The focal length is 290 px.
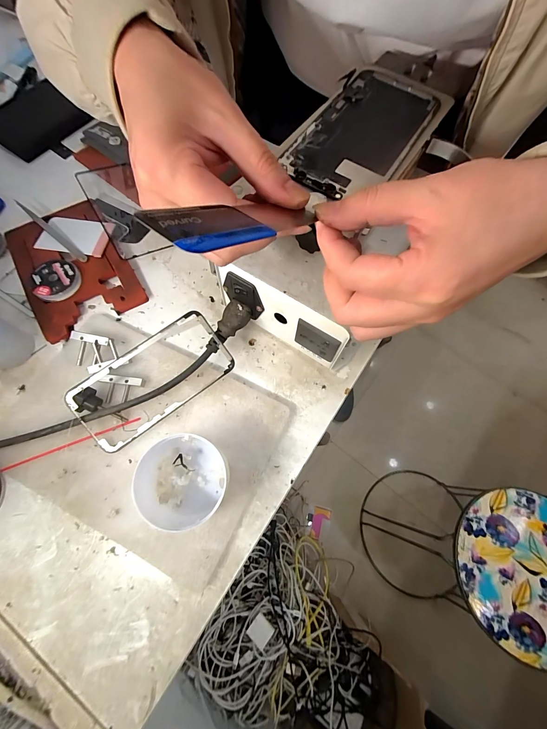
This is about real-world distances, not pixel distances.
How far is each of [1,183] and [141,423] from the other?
15.11 inches

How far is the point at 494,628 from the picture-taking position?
1.602ft

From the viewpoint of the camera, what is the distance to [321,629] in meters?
0.599

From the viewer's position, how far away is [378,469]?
973mm

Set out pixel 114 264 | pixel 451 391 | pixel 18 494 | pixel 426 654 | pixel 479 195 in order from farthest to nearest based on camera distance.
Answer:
1. pixel 451 391
2. pixel 426 654
3. pixel 114 264
4. pixel 18 494
5. pixel 479 195

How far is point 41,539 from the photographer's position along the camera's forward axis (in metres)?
0.238

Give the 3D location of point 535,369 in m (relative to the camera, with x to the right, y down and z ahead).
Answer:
(1.044, 0.021, 1.141)

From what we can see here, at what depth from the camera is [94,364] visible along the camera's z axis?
0.282 metres

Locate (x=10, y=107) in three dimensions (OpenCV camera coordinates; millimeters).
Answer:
(-382, -373, 416)

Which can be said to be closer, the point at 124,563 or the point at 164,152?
the point at 164,152

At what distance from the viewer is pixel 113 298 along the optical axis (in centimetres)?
31.5

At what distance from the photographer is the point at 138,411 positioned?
0.888ft

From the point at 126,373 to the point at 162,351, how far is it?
0.039 metres

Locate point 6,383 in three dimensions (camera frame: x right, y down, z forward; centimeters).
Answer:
(-26.5, 1.9, 28.5)

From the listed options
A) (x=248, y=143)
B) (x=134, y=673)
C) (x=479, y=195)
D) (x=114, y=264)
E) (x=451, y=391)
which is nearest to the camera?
(x=479, y=195)

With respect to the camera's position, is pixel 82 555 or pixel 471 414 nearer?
pixel 82 555

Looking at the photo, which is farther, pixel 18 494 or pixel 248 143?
pixel 18 494

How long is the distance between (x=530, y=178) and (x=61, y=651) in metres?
0.412

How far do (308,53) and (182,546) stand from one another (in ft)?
1.627

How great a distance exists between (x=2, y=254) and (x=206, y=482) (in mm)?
355

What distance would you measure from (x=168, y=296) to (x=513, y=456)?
1225 millimetres

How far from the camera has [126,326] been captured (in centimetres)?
30.9

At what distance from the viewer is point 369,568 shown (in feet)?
2.828
